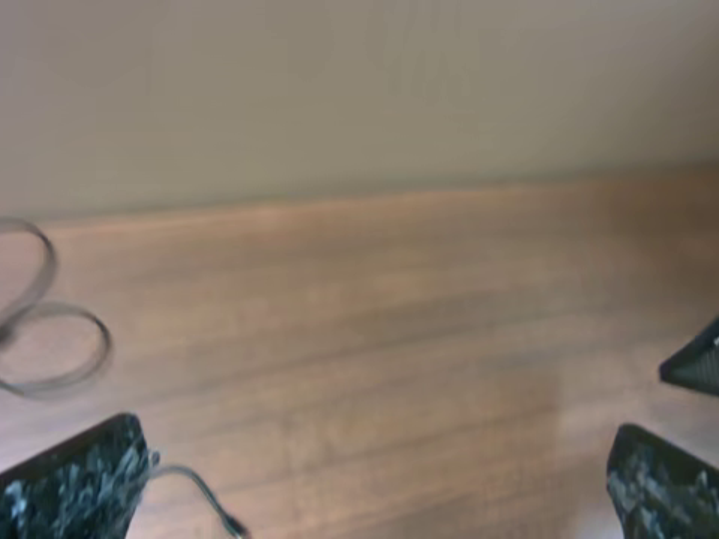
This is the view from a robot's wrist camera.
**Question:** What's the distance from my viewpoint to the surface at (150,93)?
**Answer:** around 18.8 inches

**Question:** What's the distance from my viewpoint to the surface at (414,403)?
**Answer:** around 18.1 inches

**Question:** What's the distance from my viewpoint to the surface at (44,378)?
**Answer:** around 17.4 inches

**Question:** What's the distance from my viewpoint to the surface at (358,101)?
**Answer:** around 21.4 inches

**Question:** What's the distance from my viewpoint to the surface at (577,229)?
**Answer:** around 25.4 inches

